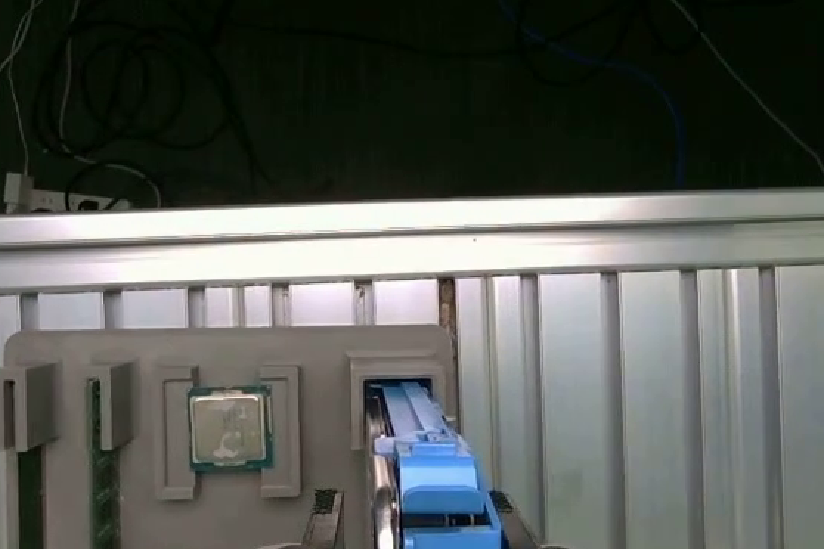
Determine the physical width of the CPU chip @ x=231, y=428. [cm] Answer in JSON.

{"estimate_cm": 3.6}

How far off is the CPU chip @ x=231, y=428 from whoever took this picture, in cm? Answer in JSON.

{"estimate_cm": 25.6}

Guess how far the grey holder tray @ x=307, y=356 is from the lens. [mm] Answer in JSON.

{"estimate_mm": 269}

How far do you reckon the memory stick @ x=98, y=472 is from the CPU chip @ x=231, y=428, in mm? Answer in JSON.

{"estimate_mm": 57}

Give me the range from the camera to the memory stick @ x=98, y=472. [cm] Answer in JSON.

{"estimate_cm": 24.4}

